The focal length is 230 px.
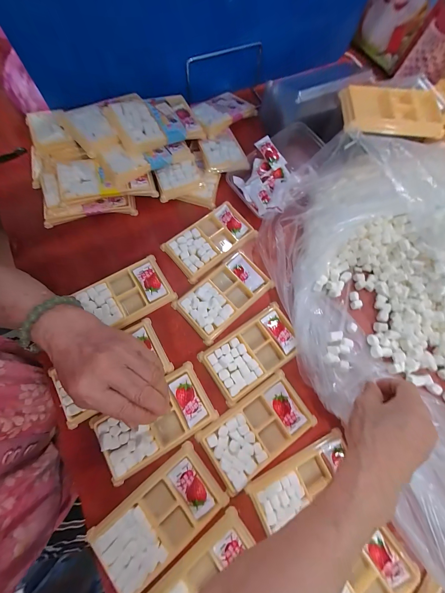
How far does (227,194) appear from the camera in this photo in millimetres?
409

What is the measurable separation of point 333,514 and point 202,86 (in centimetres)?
67.8

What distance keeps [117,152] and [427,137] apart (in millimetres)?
446

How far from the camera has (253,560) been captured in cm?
19.9

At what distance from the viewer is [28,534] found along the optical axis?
240mm

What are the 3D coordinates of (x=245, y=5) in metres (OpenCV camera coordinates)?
(0.031, -0.402, 0.325)

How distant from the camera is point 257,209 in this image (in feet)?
1.230

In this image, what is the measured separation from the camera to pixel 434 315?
0.335 meters

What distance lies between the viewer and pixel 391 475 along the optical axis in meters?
0.202

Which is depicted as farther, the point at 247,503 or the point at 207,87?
the point at 207,87

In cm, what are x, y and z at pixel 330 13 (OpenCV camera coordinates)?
(18.9, -49.5, 41.0)

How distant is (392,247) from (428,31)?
424mm

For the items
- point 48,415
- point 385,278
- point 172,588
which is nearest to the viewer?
point 172,588

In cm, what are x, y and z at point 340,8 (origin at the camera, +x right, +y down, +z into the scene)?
(20.8, -50.5, 41.2)

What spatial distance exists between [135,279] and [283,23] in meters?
0.493

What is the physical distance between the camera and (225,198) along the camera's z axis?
0.411m

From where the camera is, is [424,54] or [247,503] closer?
[247,503]

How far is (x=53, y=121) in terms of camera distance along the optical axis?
1.148 ft

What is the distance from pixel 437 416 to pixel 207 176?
0.477 m

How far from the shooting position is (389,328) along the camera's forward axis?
1.122 feet

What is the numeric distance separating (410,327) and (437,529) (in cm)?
22.4

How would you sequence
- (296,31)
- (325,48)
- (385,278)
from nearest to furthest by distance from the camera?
(385,278) < (296,31) < (325,48)

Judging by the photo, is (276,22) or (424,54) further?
(424,54)
